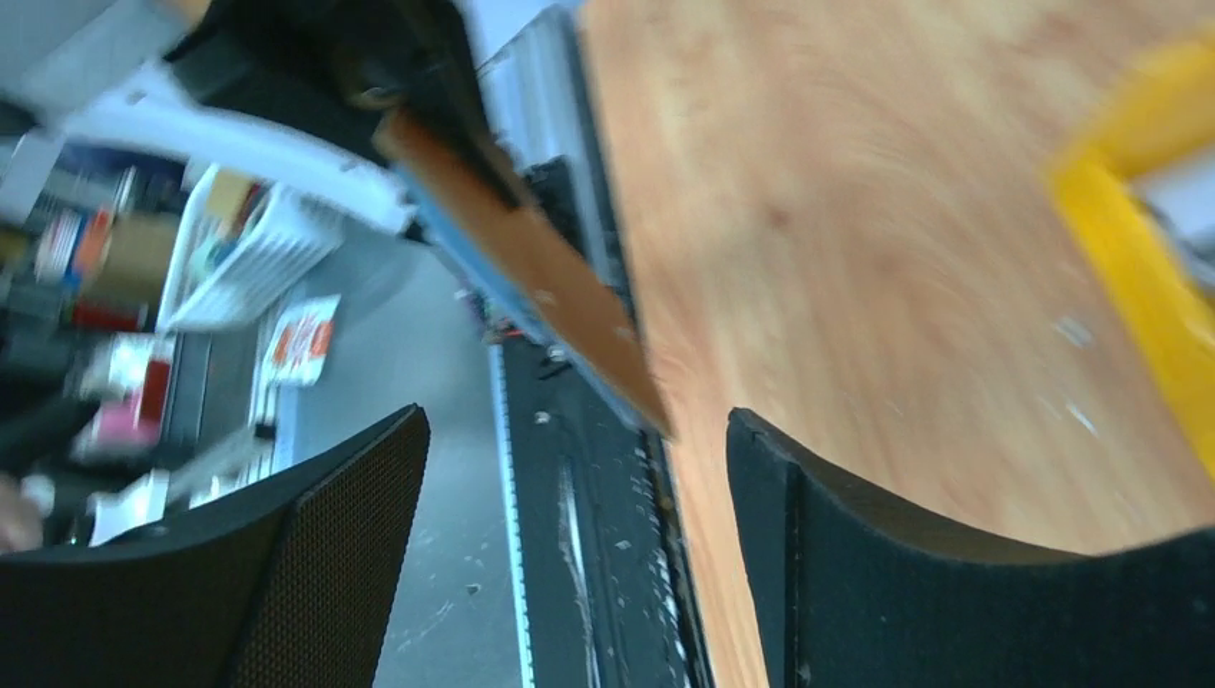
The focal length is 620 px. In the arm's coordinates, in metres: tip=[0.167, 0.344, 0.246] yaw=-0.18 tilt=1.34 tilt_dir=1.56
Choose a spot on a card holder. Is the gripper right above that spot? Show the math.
Card holder: at (552, 294)
Spot straight below the gripper: (848, 526)
Offset right in the image ≈ -0.040 m
Offset up in the image ≈ 0.063 m
Image right, in the arm's axes = (cos(yaw), sin(yaw)) = (cos(-0.18), sin(-0.18)) = (0.984, -0.179)
Image up, in the arm's axes = (-sin(yaw), cos(yaw)) = (0.179, 0.984)
Move = offset right × image right + offset up × image up = -0.040 × (0.984, -0.179) + 0.063 × (0.179, 0.984) = (-0.028, 0.069) m
Goal = tip + move = (0.167, 0.344) + (-0.028, 0.069) = (0.139, 0.413) m
Distance to move = √((-0.028)² + 0.069²) = 0.074 m
Lined up (within 0.02 m)? 0.074 ≥ 0.02, so no
